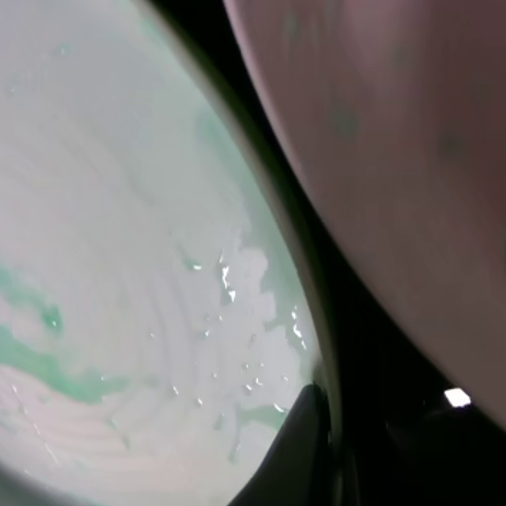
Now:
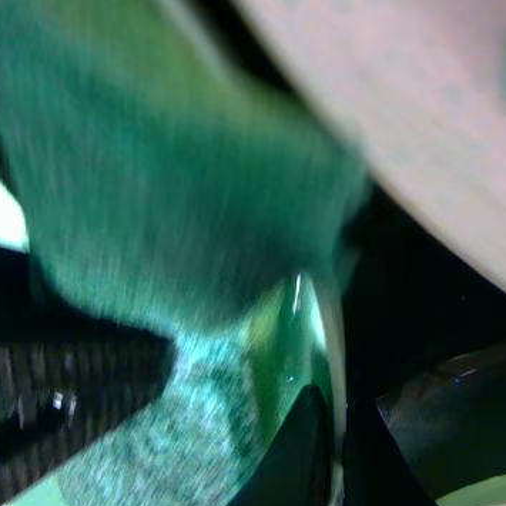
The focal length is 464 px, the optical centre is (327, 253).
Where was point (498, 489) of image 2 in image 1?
out of view
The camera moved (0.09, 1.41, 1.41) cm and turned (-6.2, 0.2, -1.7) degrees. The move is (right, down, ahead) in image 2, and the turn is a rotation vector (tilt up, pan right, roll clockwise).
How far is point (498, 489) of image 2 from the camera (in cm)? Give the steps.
In image 1: out of view, so can't triangulate
Depth ≈ 9.8 cm
